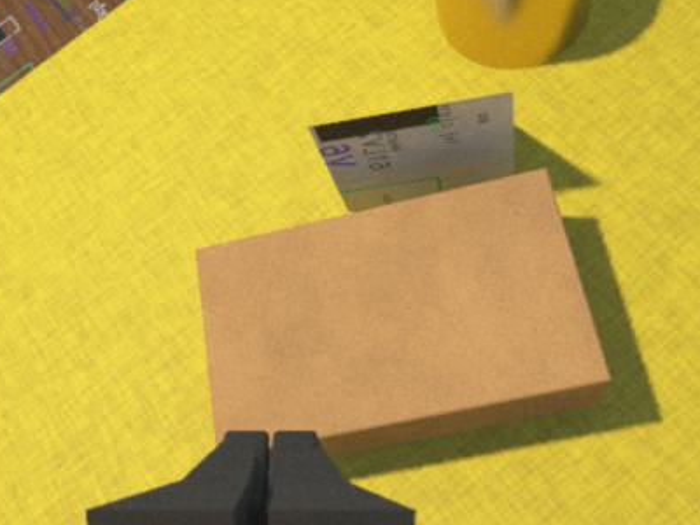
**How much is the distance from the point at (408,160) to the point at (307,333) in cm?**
9.0 cm

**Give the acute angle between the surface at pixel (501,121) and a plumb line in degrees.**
0 deg

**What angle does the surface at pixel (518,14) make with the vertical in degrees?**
1 deg

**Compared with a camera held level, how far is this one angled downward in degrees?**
69 deg

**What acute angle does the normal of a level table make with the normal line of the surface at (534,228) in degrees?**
0 deg

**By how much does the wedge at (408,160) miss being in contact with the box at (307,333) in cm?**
1.8 cm

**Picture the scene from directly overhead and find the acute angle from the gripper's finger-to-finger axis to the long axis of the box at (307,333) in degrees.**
9 deg

